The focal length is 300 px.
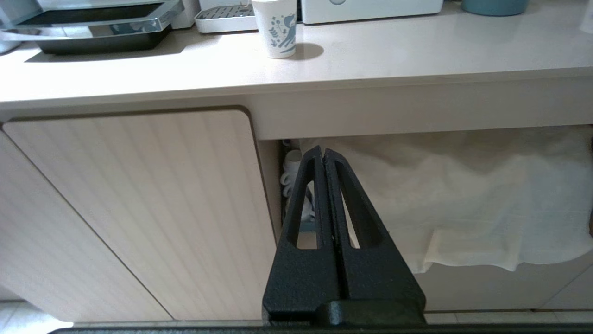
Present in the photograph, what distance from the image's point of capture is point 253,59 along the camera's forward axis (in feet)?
1.65

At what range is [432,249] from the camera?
754 mm

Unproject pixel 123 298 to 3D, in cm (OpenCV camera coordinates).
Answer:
(-53.8, 39.7, 92.3)

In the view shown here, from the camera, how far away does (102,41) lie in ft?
1.81

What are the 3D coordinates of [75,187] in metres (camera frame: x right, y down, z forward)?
(-0.432, 0.034, 0.580)

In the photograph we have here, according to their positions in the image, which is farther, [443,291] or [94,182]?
[443,291]

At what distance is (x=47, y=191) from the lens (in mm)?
590

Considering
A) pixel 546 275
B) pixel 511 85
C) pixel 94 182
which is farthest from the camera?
pixel 546 275

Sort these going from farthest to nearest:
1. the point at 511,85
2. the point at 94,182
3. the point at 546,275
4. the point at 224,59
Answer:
the point at 546,275 → the point at 94,182 → the point at 224,59 → the point at 511,85

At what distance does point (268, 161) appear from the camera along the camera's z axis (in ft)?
2.07

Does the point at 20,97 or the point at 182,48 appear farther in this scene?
the point at 182,48

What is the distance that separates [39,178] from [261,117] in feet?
1.48

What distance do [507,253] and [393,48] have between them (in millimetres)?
595

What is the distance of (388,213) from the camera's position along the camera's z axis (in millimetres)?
753

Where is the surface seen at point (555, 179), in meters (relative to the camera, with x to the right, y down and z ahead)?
(0.607, 0.022, 0.702)

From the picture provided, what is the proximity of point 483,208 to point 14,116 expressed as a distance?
0.96 metres

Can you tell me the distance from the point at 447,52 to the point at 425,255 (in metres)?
0.49

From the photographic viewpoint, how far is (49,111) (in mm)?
477

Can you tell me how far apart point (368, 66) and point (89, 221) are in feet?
2.15

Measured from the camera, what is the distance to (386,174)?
2.419 feet

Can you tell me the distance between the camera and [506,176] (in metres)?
0.69

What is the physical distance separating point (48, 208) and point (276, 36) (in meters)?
0.59

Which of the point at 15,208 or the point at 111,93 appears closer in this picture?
the point at 111,93
